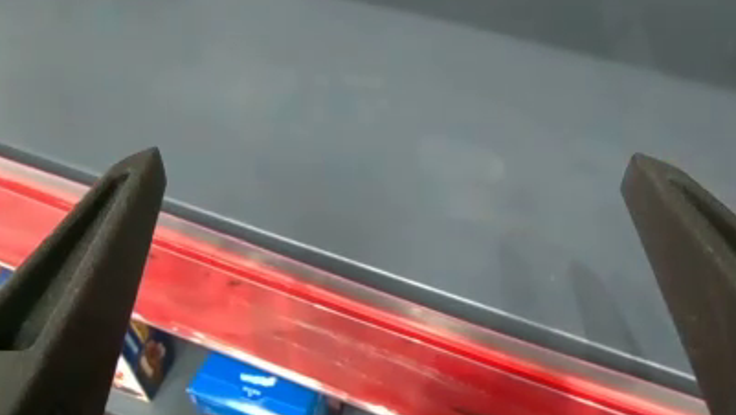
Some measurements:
farther one between pixel (136, 355) and pixel (380, 270) - Pixel (136, 355)
pixel (619, 357) camera depth - 171 millimeters
straight-line distance pixel (461, 30) to pixel (55, 35) - 170 millimeters
